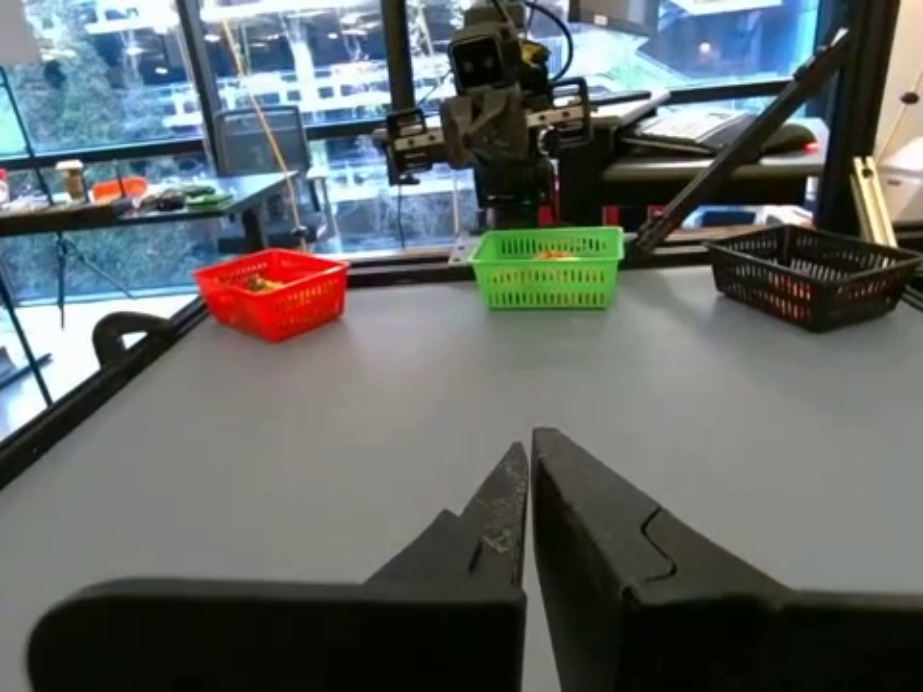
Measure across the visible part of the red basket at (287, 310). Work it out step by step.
Physical span ~ 15.7 cm
Edge pixels: (212, 312), (347, 273)
Span in pixels = sqrt((347 - 212)**2 + (312 - 273)**2) = 141 px
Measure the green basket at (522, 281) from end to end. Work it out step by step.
Physical span ~ 14.0 cm
Edge pixels: (473, 268), (616, 268)
Span in pixels = 616 - 473 = 143 px
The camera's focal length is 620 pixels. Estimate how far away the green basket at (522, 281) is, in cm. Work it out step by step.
Distance from the camera = focal length * physical span / span in pixels = 620 * 14.0 / 143 = 60.7 cm
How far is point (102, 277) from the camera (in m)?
3.47
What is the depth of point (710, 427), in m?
0.42
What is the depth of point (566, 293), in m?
0.62
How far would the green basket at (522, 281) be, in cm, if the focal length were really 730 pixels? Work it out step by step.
Distance from the camera = focal length * physical span / span in pixels = 730 * 14.0 / 143 = 71.5 cm
